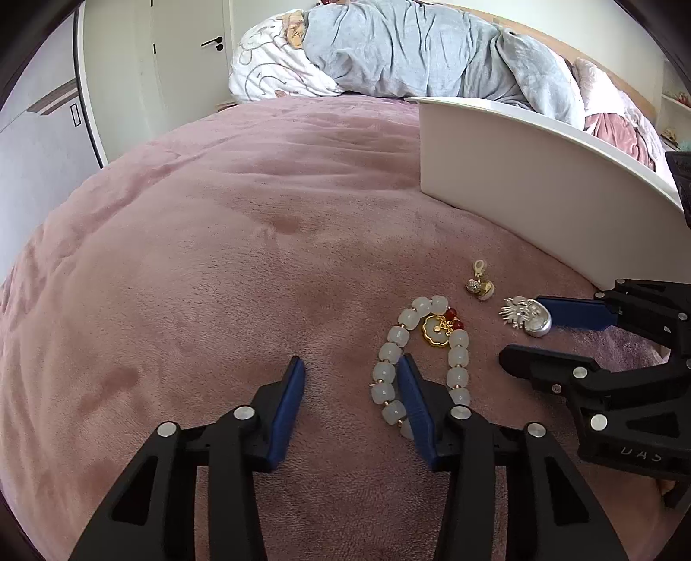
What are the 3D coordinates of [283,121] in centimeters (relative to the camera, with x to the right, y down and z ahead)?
(-11.5, -31.7, 39.0)

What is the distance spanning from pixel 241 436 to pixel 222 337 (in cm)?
6.8

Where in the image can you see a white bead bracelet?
(391,354)

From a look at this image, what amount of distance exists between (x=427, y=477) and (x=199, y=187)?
0.29 meters

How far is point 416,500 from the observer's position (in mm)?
77

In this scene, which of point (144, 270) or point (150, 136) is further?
point (150, 136)

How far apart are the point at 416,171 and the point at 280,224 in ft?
0.61

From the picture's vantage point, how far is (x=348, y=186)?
23.4 cm

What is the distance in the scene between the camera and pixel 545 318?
0.407ft

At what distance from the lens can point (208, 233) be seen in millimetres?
173

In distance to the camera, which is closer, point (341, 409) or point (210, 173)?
point (341, 409)

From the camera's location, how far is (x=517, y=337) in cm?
12.3

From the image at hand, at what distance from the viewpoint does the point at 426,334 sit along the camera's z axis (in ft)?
0.42

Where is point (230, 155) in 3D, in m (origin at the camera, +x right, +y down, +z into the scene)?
(-0.152, -0.185, 0.282)

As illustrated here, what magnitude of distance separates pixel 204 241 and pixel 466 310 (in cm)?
17.6

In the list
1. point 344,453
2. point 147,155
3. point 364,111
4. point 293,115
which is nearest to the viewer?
point 344,453

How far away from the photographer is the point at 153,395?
0.322 ft

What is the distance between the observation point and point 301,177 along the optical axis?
0.24 metres
